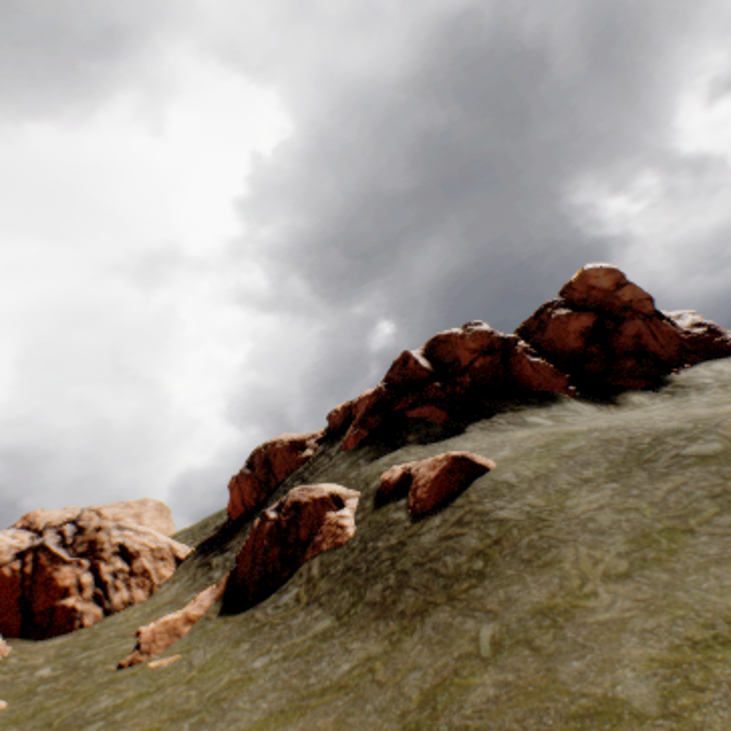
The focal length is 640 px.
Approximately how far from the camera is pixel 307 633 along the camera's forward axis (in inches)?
739

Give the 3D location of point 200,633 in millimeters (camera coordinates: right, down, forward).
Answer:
(-5844, 9423, 23353)

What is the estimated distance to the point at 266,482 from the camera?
38.6 meters

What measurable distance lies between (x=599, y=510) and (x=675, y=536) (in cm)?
230

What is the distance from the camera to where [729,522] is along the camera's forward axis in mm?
14884

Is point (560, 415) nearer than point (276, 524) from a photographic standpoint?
No

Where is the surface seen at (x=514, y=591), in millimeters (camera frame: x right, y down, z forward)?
(3347, 5073, 15024)

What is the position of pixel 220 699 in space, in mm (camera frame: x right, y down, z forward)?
(-3621, 8290, 16594)

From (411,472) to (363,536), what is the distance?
295 centimetres

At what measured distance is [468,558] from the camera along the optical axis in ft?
56.8

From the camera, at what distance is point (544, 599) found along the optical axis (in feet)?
46.8

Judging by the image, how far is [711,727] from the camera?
9.22m

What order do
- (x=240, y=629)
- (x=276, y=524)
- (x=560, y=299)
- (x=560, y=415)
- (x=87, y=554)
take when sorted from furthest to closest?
(x=560, y=299)
(x=87, y=554)
(x=560, y=415)
(x=276, y=524)
(x=240, y=629)

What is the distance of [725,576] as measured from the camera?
42.6ft

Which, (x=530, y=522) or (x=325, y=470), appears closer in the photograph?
(x=530, y=522)

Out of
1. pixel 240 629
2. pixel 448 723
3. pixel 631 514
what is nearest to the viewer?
pixel 448 723

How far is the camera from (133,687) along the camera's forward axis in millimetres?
20284

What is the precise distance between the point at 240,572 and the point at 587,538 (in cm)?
1564

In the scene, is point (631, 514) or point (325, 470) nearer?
point (631, 514)

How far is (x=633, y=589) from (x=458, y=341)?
1990 cm

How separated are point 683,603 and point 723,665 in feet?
7.00

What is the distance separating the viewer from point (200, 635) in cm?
2310

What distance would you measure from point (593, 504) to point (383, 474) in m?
9.49
